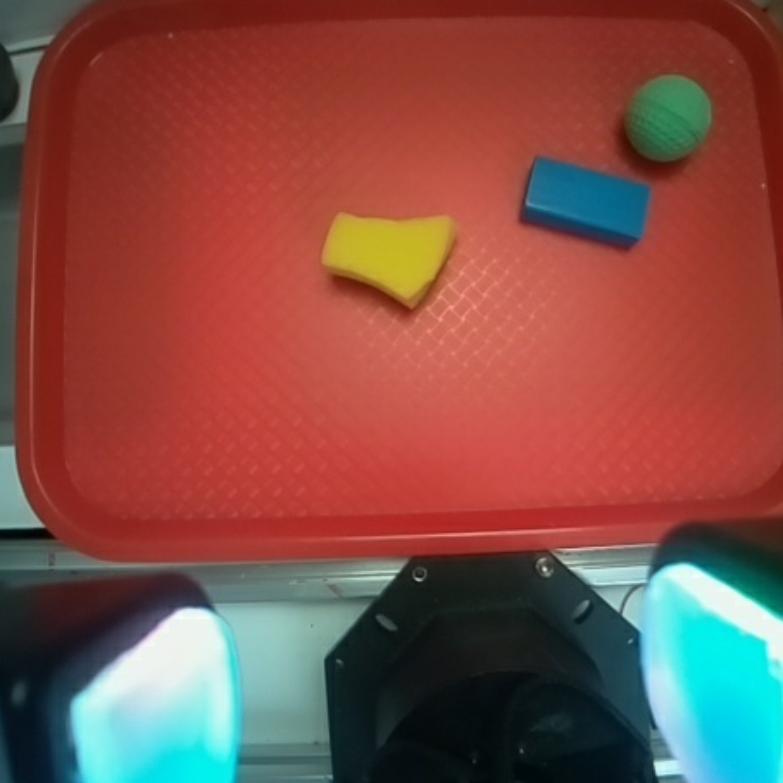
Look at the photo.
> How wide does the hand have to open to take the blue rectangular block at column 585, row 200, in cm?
3.3 centimetres
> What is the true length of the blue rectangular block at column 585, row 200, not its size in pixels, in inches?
2.4 inches
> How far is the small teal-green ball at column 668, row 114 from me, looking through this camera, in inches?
10.6 inches
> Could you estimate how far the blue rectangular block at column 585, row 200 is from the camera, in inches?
11.1 inches
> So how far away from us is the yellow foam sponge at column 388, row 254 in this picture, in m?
0.270 metres
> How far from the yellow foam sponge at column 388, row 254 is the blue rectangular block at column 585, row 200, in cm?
10.2 centimetres
